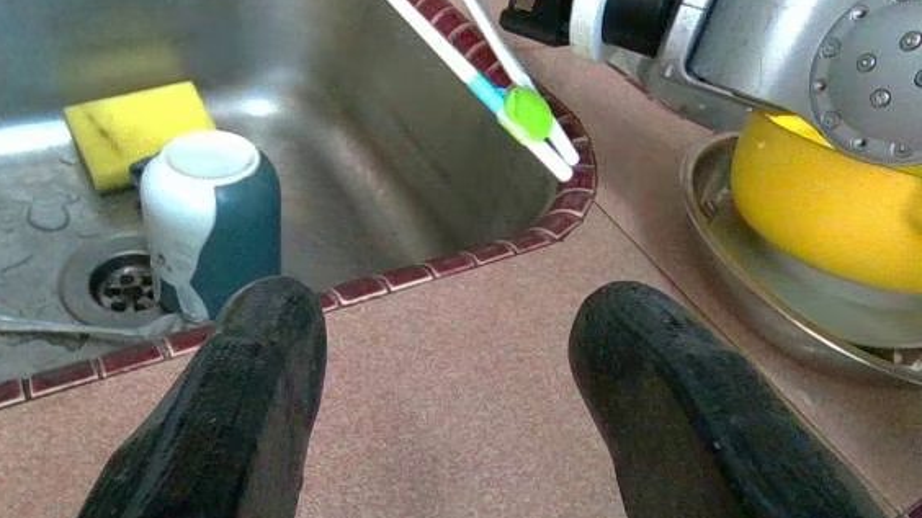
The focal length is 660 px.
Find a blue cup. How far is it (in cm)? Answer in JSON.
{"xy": [213, 224], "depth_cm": 35.7}
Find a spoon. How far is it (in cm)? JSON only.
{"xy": [40, 325], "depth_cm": 37.1}
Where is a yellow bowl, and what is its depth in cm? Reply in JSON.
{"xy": [832, 211], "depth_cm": 23.1}
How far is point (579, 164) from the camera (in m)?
0.319
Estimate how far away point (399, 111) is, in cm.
45.5
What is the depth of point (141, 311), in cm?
40.4
